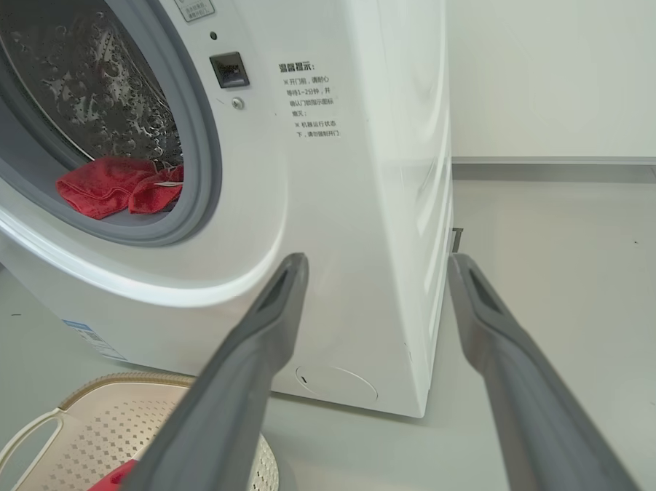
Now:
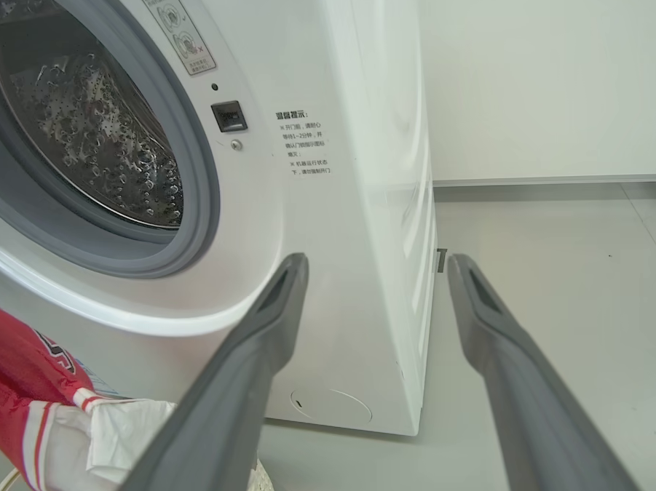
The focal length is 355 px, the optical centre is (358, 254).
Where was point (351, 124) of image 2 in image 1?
[363, 80]
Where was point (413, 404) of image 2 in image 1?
[420, 387]
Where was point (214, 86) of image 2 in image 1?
[213, 35]
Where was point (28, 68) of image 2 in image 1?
[29, 22]
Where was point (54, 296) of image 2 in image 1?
[60, 262]
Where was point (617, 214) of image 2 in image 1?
[646, 199]
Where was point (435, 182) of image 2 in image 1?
[454, 158]
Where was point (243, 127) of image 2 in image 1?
[245, 83]
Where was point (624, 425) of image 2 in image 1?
[639, 419]
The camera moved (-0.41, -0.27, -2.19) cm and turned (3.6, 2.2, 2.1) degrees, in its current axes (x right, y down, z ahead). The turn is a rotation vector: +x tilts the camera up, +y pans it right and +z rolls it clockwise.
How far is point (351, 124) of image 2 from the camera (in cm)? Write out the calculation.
Match in image 1: (363, 80)
Lens distortion: small
With the camera's turn undone = (363, 80) rotated by (-3.6, -2.2, -2.1) degrees = (344, 107)
Parallax in y = 107 - 124 = -17 px
Pixels from centre = 107 - 254 = -147 px
Depth = (focal length × move down - pixels from centre × move ahead) / parallax = (355 × (-0.27) - (-147) × (-2.19)) / (-17) = (-95.85 - 321.93) / (-17) = -417.78 / (-17) = 24.6 cm
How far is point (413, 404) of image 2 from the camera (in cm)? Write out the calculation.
Match in image 1: (420, 387)
Lens distortion: small
With the camera's turn undone = (420, 387) rotated by (-3.6, -2.2, -2.1) degrees = (413, 410)
Parallax in y = 410 - 404 = 6 px, too small to triangulate
Depth by eye ≈ 47.2 cm
